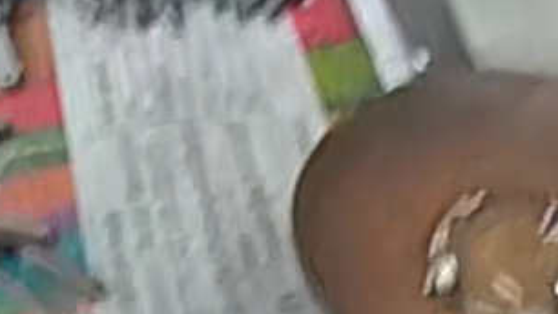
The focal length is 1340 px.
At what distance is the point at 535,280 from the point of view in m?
0.324

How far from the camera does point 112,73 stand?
383 mm

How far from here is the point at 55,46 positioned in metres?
0.391

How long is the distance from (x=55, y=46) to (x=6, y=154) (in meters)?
0.047

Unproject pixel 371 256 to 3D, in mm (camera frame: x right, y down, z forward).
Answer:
(22, 24, 320)

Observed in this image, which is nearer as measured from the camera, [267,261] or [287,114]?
[267,261]

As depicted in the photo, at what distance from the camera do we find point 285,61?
0.389 meters

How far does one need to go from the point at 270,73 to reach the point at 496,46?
0.232 feet

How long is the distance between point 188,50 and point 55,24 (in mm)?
41

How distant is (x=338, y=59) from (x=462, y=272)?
0.303 feet

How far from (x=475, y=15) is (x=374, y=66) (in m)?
0.044

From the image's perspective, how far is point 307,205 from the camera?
0.325 m

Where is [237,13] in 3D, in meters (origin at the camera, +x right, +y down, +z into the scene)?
(-0.012, -0.043, 0.403)

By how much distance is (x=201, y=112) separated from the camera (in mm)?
372

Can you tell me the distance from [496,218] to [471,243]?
0.46 inches

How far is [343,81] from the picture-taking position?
38.6 cm

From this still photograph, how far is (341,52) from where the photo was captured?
39.5 cm

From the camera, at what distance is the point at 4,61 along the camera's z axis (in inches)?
15.04

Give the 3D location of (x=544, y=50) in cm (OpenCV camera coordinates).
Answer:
(7.9, -3.2, 39.9)
